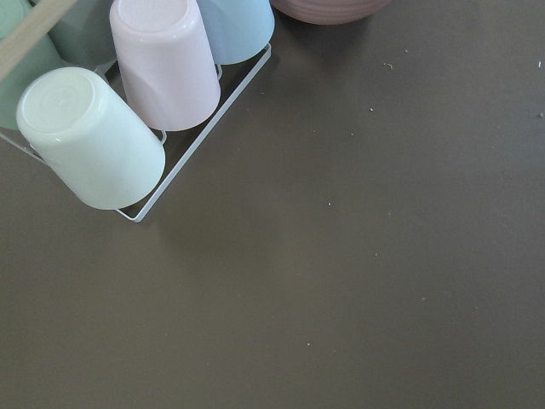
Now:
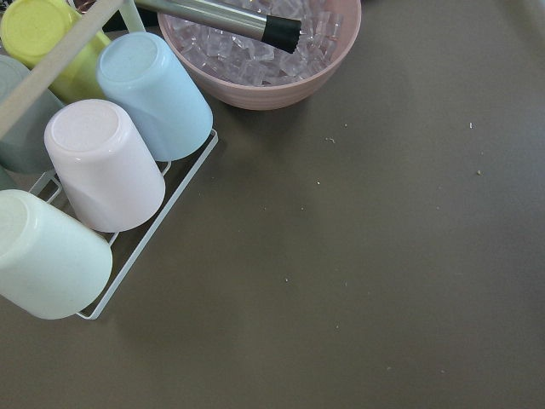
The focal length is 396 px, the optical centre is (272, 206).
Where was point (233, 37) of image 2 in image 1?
out of view
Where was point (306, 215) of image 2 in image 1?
[356, 141]
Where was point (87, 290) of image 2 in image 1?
[141, 184]
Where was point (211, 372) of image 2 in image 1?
[248, 283]
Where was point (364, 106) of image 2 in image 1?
[427, 33]
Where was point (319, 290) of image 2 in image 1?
[361, 218]
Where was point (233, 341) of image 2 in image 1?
[271, 256]
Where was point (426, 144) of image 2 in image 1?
[489, 80]
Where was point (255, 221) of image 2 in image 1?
[302, 143]
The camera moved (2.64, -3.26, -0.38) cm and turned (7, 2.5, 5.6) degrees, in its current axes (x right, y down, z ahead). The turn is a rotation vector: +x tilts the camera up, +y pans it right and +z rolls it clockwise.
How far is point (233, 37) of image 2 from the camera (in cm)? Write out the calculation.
Same point in image 1: out of view, so can't triangulate
Depth ≈ 40.8 cm
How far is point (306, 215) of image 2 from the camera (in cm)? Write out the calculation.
Same point in image 1: (356, 141)
Lens distortion: small
With the camera's turn undone = (356, 141) rotated by (-7, -2.5, -5.6) degrees = (333, 183)
Shift in y = 183 − 215 = -32 px
Pixels from centre = 183 − 206 = -23 px
Depth = (focal length × move down − pixels from centre × move ahead) ÷ shift = (396 × (-3.26) − (-23) × (-0.38)) ÷ (-32) = (-1290.96 − 8.74) ÷ (-32) = -1299.7 ÷ (-32) = 40.6 cm
